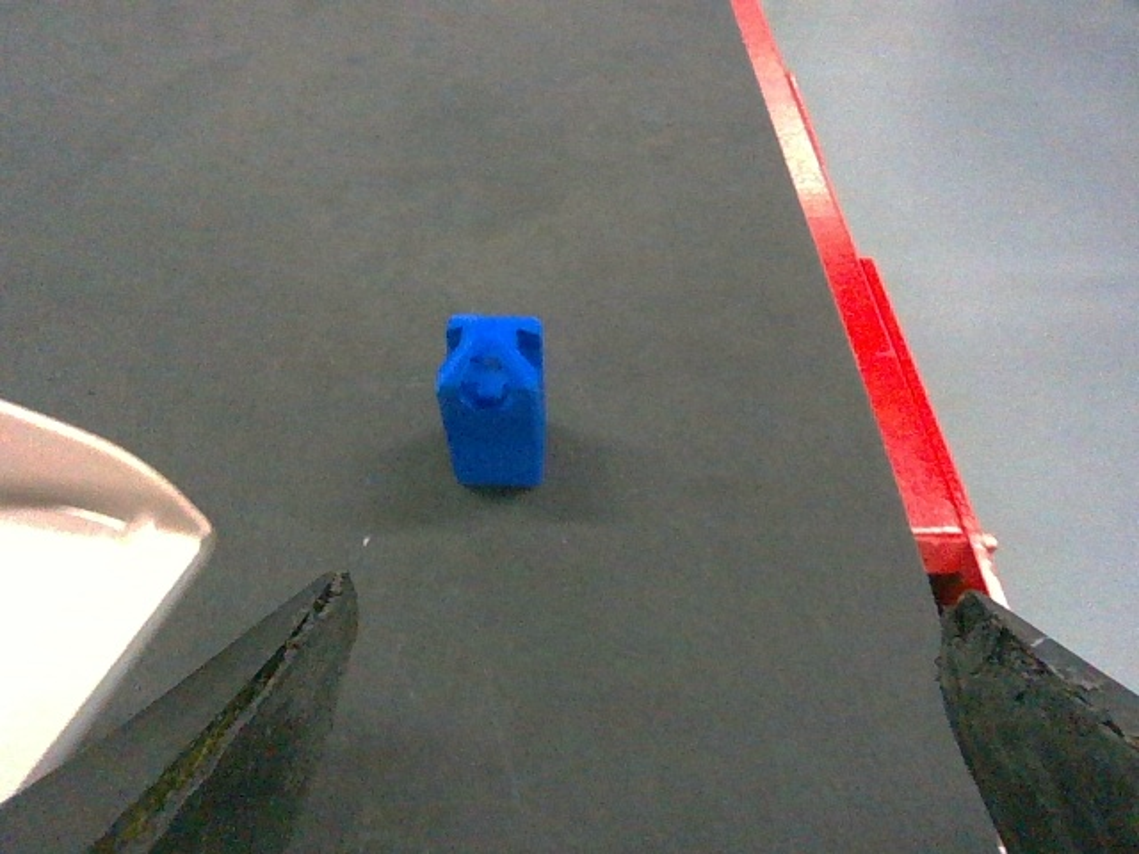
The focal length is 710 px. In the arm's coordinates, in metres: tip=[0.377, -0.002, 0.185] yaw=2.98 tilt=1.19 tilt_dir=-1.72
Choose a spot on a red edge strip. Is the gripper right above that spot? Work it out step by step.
Red edge strip: at (954, 547)
Going straight down, the gripper lands at: (625, 850)
Offset right in the picture ≈ 0.168 m
Offset up in the picture ≈ 0.136 m
Picture right, in the arm's axes = (cos(yaw), sin(yaw)) = (cos(2.98), sin(2.98)) = (-0.987, 0.161)
Picture up, in the arm's axes = (-sin(yaw), cos(yaw)) = (-0.161, -0.987)
Move = offset right × picture right + offset up × picture up = 0.168 × (-0.987, 0.161) + 0.136 × (-0.161, -0.987) = (-0.188, -0.107) m
New position = tip + move = (0.377, -0.002) + (-0.188, -0.107) = (0.189, -0.109) m
Length of the move = √((-0.188)² + (-0.107)²) = 0.216 m
Lined up (within 0.02 m)? 0.216 ≥ 0.02, so no
